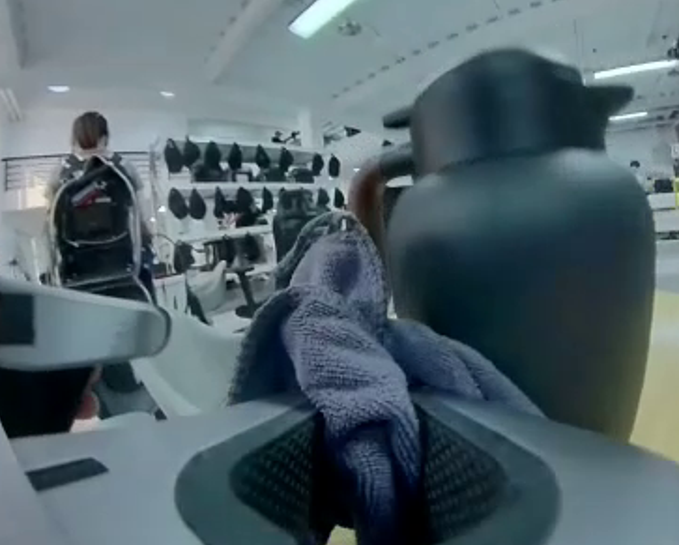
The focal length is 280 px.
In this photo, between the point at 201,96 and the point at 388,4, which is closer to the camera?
the point at 388,4

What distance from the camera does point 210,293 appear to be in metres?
1.717

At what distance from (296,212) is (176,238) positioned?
125.5cm

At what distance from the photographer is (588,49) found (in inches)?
83.41

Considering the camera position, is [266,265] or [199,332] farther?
[266,265]

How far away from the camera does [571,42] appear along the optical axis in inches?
81.38

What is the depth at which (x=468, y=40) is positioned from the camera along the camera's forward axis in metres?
2.287

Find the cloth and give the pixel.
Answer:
[341, 347]

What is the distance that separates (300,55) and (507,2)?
7.375ft

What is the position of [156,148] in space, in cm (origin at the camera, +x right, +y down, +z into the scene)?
(-166.2, -105.1, 218.8)

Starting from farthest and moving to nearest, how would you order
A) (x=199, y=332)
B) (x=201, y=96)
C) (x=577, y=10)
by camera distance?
1. (x=201, y=96)
2. (x=577, y=10)
3. (x=199, y=332)

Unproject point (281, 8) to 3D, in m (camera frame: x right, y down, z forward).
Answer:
(-0.579, -2.248, 1.849)

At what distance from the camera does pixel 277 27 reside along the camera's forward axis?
82.84 inches

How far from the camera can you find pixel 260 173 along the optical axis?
9.215 ft

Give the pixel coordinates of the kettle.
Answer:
[526, 265]

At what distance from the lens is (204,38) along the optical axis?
210.3 centimetres

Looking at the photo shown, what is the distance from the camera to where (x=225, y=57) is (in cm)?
221.8

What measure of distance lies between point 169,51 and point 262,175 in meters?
1.627

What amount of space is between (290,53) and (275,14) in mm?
652
